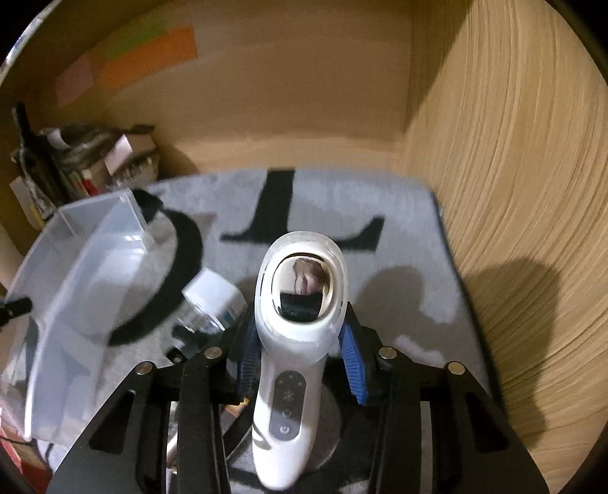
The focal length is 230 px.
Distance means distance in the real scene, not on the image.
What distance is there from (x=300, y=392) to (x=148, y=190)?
0.364 m

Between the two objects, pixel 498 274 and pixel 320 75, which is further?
pixel 320 75

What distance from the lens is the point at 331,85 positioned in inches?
10.82

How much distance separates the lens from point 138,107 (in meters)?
0.285

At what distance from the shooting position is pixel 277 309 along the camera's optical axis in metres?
0.098

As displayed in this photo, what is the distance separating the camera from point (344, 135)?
0.332 meters

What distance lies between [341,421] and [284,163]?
14.37 inches

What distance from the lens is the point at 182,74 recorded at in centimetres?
25.6

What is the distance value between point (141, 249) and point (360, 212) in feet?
0.850

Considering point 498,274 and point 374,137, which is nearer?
point 498,274

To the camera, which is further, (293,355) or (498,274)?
(498,274)

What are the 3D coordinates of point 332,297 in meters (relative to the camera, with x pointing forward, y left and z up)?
(0.099, -0.015, -0.020)

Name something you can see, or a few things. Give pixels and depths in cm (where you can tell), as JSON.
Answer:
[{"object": "small clear jar", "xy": [213, 304]}, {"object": "grey mat", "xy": [399, 236], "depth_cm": 22.9}]

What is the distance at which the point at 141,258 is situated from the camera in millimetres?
227

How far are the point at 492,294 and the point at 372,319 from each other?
103mm

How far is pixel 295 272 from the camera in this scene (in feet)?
0.325

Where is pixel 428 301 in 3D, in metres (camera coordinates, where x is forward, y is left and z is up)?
(0.176, -0.112, -0.042)

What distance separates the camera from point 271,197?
0.285m
